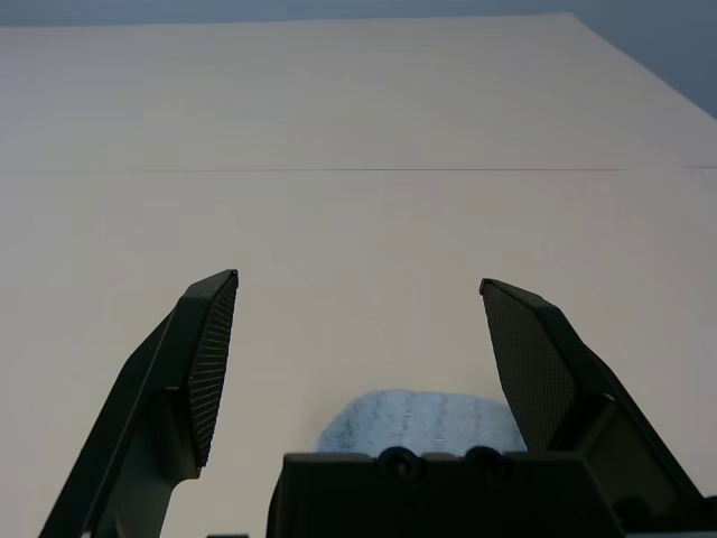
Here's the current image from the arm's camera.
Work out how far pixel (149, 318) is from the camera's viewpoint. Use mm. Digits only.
293
